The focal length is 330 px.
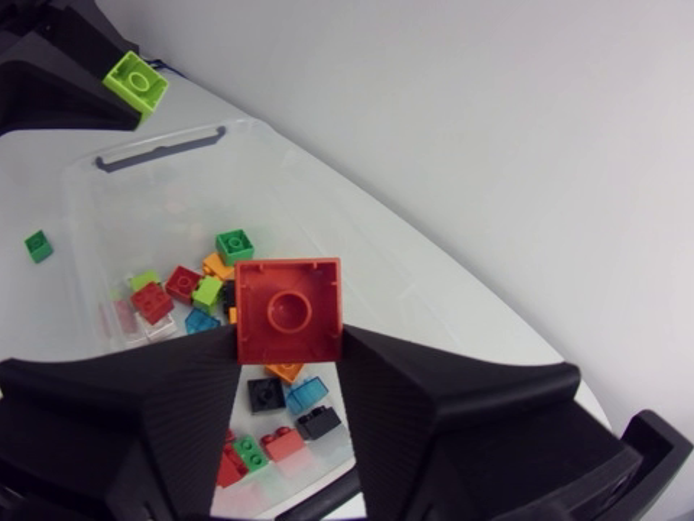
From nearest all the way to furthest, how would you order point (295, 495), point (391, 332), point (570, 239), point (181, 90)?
1. point (391, 332)
2. point (295, 495)
3. point (570, 239)
4. point (181, 90)

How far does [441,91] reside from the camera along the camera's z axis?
0.389m

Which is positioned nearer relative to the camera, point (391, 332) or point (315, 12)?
point (391, 332)

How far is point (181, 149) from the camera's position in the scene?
0.250 meters

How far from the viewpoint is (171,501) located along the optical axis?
4.3 cm

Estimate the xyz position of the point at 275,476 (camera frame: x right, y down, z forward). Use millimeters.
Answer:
(-58, 203, 254)

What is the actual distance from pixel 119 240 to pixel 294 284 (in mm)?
368

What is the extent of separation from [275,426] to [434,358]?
0.881ft

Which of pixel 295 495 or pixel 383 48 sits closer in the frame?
pixel 295 495

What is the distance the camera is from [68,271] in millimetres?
294

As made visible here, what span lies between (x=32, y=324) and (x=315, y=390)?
32.8 cm

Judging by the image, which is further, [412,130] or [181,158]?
[412,130]

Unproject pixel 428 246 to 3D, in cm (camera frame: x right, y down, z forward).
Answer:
(12.9, -2.0, 50.7)

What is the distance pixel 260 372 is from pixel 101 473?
11.71 inches

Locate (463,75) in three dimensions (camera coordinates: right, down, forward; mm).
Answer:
(160, -232, 359)

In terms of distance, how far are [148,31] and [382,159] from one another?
2.587ft

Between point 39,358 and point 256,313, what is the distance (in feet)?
1.094

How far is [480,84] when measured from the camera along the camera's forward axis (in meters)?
0.353

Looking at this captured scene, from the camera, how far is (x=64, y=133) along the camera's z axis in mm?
424

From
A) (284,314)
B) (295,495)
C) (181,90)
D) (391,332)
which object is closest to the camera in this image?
(284,314)

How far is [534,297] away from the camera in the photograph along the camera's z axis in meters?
0.466

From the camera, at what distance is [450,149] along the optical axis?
43.2cm

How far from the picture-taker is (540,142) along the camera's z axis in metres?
0.348
